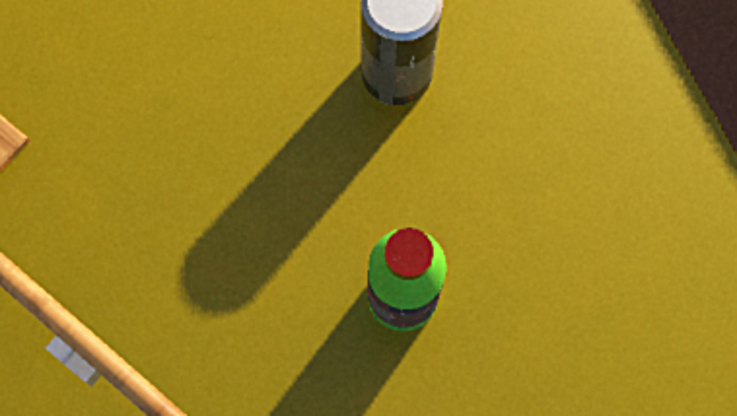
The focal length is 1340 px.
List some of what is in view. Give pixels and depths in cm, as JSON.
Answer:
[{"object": "bottle", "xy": [405, 278], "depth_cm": 82.7}, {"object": "can", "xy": [399, 34], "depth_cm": 86.2}]

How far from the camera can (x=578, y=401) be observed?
93.4 cm

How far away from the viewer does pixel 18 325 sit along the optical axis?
0.946m

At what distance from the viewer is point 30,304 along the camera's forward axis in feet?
2.001

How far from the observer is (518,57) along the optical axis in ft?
3.281

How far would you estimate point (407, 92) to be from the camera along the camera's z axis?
37.83 inches

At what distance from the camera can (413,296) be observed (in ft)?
2.782

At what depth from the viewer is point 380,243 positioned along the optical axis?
85.7 centimetres
